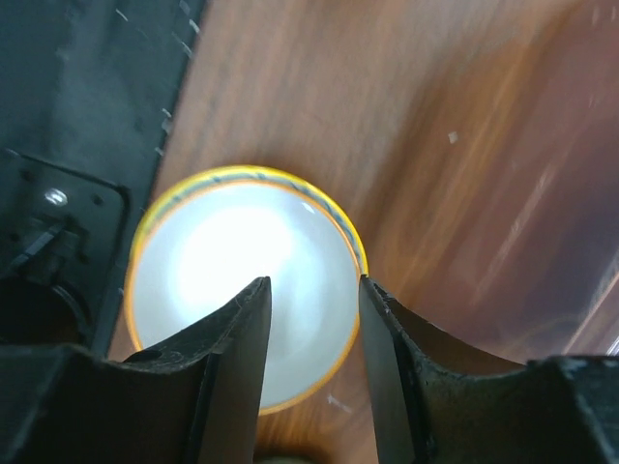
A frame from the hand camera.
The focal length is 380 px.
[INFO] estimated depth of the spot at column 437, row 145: 9.4 inches
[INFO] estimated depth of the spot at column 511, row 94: 9.1 inches
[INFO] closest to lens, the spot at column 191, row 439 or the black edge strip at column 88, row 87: The spot at column 191, row 439
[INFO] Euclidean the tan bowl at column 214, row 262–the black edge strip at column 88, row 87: 4.9 inches
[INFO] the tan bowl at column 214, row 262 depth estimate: 7.8 inches
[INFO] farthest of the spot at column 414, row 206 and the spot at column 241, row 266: The spot at column 414, row 206
